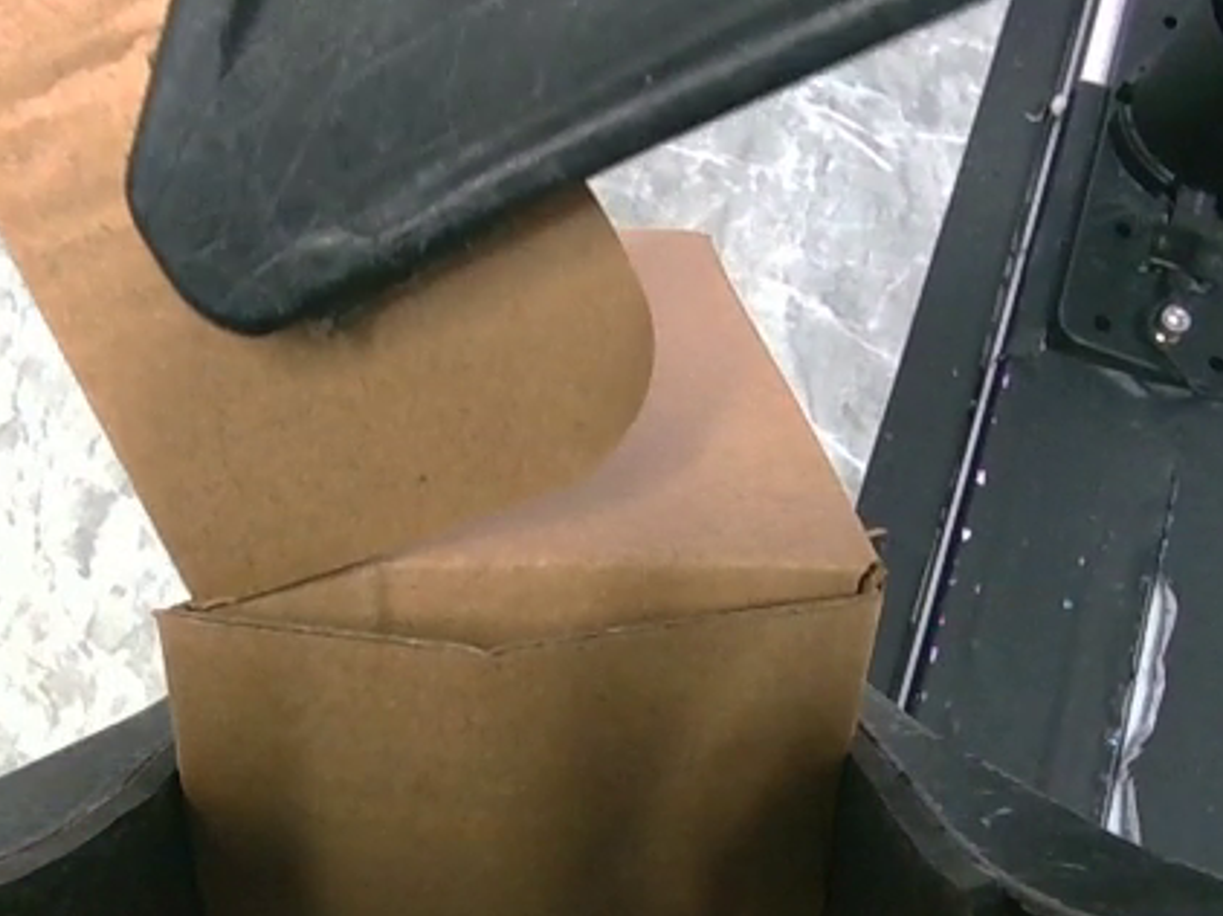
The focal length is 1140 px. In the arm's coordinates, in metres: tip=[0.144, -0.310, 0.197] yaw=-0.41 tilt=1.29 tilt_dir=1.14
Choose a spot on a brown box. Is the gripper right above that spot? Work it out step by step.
Brown box: at (517, 653)
Where the gripper would land: (548, 658)
Gap right in the picture ≈ -0.004 m
Gap up in the picture ≈ -0.017 m
Picture right, in the arm's axes = (cos(yaw), sin(yaw)) = (cos(-0.41), sin(-0.41)) = (0.917, -0.399)
Picture up, in the arm's axes = (-sin(yaw), cos(yaw)) = (0.399, 0.917)
Move = gap right × picture right + gap up × picture up = -0.004 × (0.917, -0.399) + (-0.017) × (0.399, 0.917) = (-0.010, -0.014) m
New position = tip + move = (0.144, -0.310) + (-0.010, -0.014) = (0.134, -0.324) m
Length of the move = √((-0.010)² + (-0.014)²) = 0.017 m
Lined up (within 0.02 m)? 0.017 < 0.02, so yes
